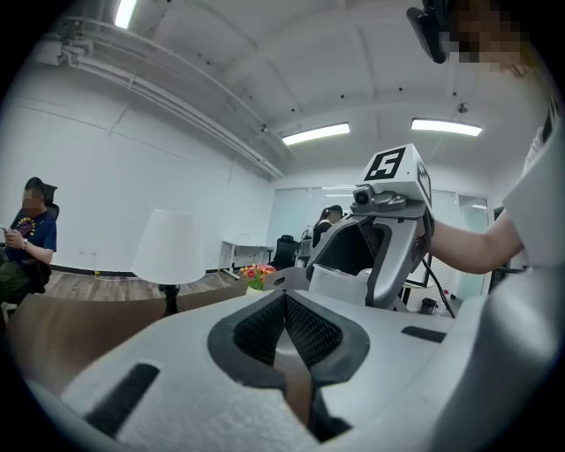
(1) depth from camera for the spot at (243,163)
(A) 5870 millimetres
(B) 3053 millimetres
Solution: B
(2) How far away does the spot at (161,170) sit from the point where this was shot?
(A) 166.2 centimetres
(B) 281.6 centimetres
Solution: A
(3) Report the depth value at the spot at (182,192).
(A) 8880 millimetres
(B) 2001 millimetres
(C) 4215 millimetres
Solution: B
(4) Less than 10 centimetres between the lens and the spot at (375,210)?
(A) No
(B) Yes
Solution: A
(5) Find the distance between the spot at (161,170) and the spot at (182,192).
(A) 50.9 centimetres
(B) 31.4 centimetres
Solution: A
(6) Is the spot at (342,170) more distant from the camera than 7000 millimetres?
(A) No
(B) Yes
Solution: A
